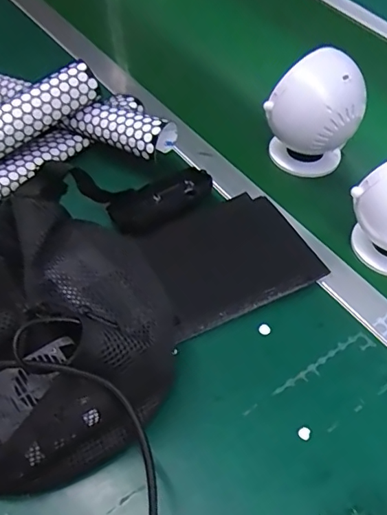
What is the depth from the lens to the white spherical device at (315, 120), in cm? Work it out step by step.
Edges: (319, 47), (319, 177)
True span parallel to the image plane ≈ 14.7 cm
Span in pixels = 177 − 47 = 130 px
Focal length ≈ 500 px
Depth = focal length × true span / span in pixels = 500 × 14.7 / 130 = 56.5 cm
